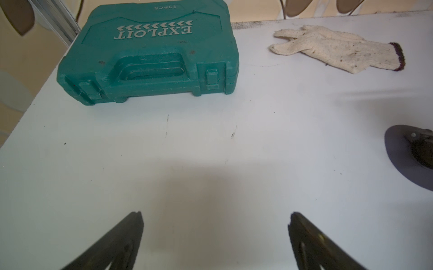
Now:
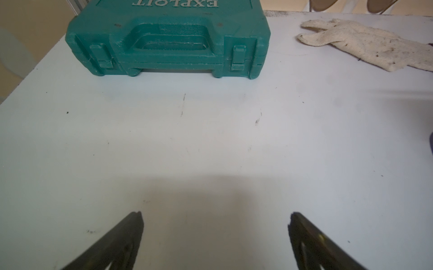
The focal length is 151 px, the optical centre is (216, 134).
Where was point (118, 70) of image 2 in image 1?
[106, 99]
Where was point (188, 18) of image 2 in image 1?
[164, 48]
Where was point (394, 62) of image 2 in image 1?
[356, 65]
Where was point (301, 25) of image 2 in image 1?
[274, 35]
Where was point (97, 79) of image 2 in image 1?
[88, 108]
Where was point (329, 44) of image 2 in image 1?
[299, 52]
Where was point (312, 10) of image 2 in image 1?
[285, 16]
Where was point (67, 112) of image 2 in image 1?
[64, 143]
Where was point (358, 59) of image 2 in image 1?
[326, 64]
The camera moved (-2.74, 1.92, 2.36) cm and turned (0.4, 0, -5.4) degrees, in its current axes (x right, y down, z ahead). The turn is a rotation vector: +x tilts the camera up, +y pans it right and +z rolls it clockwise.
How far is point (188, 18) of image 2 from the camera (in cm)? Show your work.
In image 1: (164, 48)
Lens distortion: small, but non-square pixels can throw off triangulation
Estimated depth ≈ 19.6 cm
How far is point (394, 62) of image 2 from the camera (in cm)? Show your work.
In image 1: (356, 65)
Lens distortion: small
Corrected for the turn = (356, 65) rotated by (-0.4, 0, 5.4) degrees = (361, 80)
Disparity in x = 361 − 394 = -33 px
Pixels from centre = 361 − 216 = 145 px
Depth = (focal length × move right − pixels from centre × move ahead) / disparity = (151 × (-2.74) − 145 × 2.36) / (-33) = (-413.74 − 342.2) / (-33) = -755.94 / (-33) = 22.9 cm
